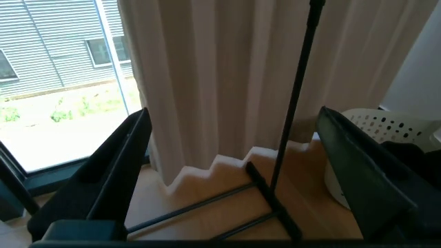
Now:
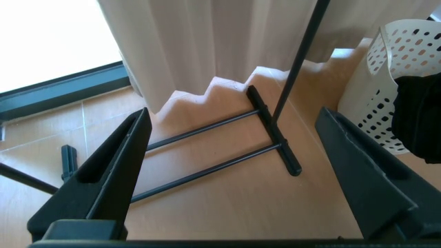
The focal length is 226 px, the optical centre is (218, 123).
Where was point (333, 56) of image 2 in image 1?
[314, 138]
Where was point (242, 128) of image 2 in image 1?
[244, 199]
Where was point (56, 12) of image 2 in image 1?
[99, 108]
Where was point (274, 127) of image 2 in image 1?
[273, 196]
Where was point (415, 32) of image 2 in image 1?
[367, 117]
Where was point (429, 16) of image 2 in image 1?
[378, 106]
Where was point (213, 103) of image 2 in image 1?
[217, 178]
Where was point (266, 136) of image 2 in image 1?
[266, 206]
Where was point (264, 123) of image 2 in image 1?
[264, 194]
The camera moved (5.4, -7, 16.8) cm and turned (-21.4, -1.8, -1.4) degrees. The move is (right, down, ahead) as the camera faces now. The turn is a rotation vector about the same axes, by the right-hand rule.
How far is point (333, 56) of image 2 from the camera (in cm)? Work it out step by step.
Match in image 1: (314, 138)
Lens distortion: small
With the camera's turn undone = (314, 138) rotated by (21.4, 1.8, 1.4) degrees = (328, 54)
Shift in x = 328 - 333 = -5 px, too small to triangulate
Depth ~ 113.3 cm
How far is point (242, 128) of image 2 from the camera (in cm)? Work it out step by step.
Match in image 1: (244, 199)
Lens distortion: small
With the camera's turn undone = (244, 199) rotated by (21.4, 1.8, 1.4) degrees = (249, 113)
Shift in y = 113 - 128 = -15 px
Pixels from centre = 113 - 123 = -10 px
Depth = (focal length * move down - pixels from centre * move ahead) / shift = (226 * (-7) - (-10) * 16.8) / (-15) = (-1582 - (-168)) / (-15) = -1414 / (-15) = 94.3 cm
